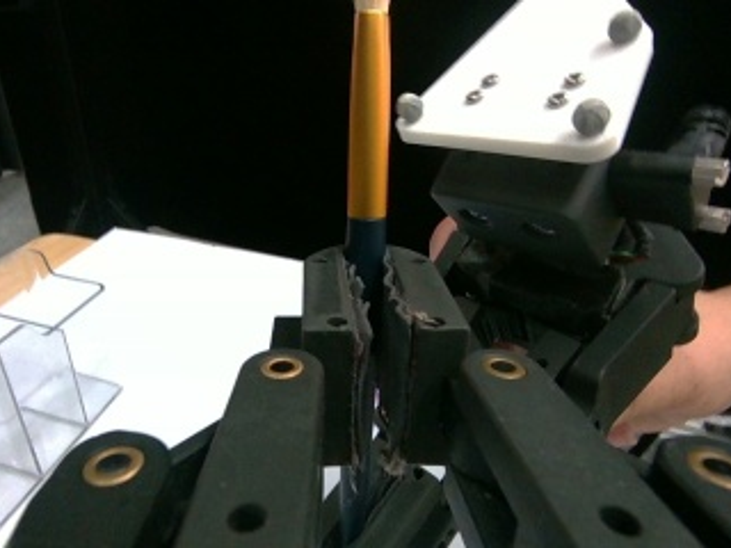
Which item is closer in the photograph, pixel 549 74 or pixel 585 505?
pixel 585 505

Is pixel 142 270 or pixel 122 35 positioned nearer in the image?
pixel 142 270

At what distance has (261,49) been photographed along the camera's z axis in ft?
3.894

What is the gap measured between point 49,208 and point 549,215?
1540 mm

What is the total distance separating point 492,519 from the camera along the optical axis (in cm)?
7.0

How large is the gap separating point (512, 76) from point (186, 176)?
1418 mm

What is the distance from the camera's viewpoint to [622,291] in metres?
0.148

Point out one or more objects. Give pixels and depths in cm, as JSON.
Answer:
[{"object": "paintbrush", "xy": [366, 126], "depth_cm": 9.1}]

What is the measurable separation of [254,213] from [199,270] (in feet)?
3.227

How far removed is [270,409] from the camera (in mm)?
63

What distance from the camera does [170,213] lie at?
1.506 metres

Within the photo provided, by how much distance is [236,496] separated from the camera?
5.0 cm

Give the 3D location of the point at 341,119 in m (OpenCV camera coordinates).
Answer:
(-0.063, -0.384, 1.236)

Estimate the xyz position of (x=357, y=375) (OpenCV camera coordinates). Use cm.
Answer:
(-0.2, 1.6, 8.0)

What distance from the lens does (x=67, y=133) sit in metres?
1.253

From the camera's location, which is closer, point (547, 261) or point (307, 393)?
point (307, 393)

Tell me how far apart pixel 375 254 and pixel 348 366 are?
1.10 inches

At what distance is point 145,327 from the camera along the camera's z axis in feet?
1.318
